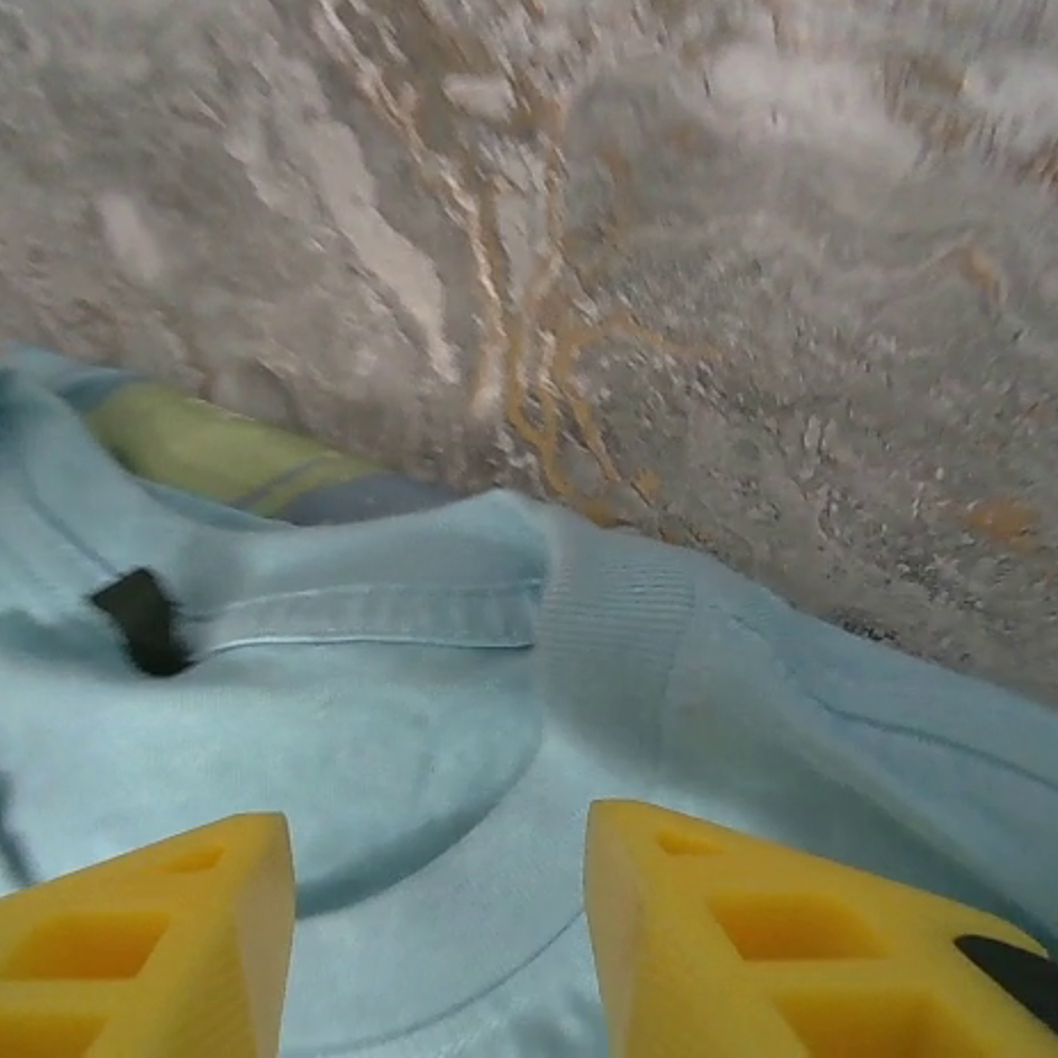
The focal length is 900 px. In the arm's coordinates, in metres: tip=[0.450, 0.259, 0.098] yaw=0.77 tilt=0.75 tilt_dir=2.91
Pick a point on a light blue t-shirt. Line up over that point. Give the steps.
Light blue t-shirt: at (433, 682)
Where the gripper would land: (553, 800)
Error right in the picture ≈ -0.017 m
Error up in the picture ≈ 0.017 m
Picture right, in the arm's axes = (cos(yaw), sin(yaw)) = (cos(0.77), sin(0.77)) = (0.718, 0.696)
Picture up, in the arm's axes = (-sin(yaw), cos(yaw)) = (-0.696, 0.718)
Move = error right × picture right + error up × picture up = -0.017 × (0.718, 0.696) + 0.017 × (-0.696, 0.718) = (-0.024, 0.000) m
Target = tip + move = (0.450, 0.259) + (-0.024, 0.000) = (0.426, 0.259) m
Distance to move = √((-0.024)² + 0.000²) = 0.024 m
Lined up already (within 0.02 m)? 0.024 ≥ 0.02, so no
